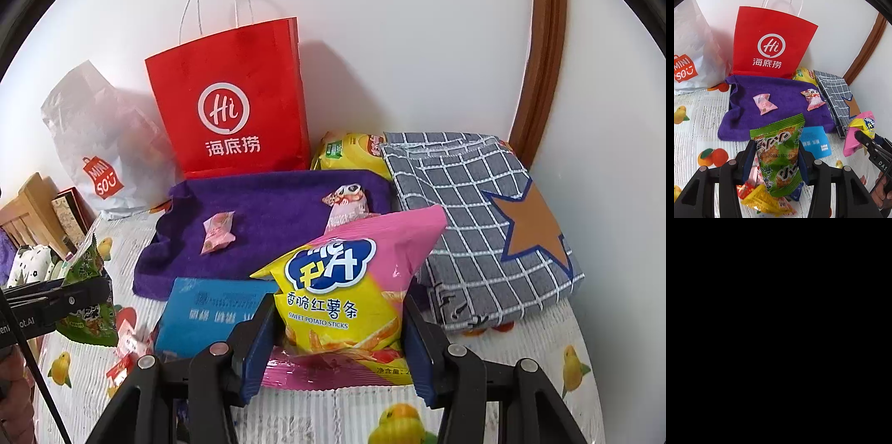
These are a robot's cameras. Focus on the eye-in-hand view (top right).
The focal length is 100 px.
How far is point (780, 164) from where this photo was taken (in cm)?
8.8

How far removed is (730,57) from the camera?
0.34 metres

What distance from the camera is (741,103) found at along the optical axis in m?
0.29

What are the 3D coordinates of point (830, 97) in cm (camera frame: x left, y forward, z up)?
(-19.2, 38.3, 4.7)

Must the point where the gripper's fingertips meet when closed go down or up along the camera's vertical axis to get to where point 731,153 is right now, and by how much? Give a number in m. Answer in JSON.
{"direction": "down", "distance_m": 0.059}

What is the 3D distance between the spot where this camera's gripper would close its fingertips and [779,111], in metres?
0.20

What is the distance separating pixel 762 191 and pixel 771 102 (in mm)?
259

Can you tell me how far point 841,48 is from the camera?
1.442ft

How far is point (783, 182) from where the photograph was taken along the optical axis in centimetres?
8.7

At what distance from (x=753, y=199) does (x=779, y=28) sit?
40.3cm

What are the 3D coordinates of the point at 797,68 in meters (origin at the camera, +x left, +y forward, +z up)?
(-0.070, 0.443, 0.185)

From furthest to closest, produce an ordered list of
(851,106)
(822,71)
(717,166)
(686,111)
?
(822,71) → (851,106) → (686,111) → (717,166)

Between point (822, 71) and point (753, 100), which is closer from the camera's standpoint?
point (753, 100)

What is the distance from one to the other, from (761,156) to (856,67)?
0.75 m

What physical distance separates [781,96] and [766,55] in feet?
0.49

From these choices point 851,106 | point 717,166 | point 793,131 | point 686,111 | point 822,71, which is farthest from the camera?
point 822,71

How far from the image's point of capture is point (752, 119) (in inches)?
10.72

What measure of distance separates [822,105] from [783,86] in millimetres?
168

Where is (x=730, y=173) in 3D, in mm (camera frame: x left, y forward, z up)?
(36, 55, -45)

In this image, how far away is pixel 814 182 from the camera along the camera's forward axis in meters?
0.06

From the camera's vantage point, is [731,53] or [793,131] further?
[731,53]

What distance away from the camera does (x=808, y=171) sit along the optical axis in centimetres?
6.6

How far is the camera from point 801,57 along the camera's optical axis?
321mm

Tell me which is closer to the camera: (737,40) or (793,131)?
(793,131)

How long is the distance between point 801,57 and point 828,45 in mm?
245

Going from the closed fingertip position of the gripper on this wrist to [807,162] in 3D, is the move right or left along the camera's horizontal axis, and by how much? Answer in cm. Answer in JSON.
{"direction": "right", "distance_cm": 3.1}

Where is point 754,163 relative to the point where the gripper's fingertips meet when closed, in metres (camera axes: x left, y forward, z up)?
(0.052, 0.077, -0.078)
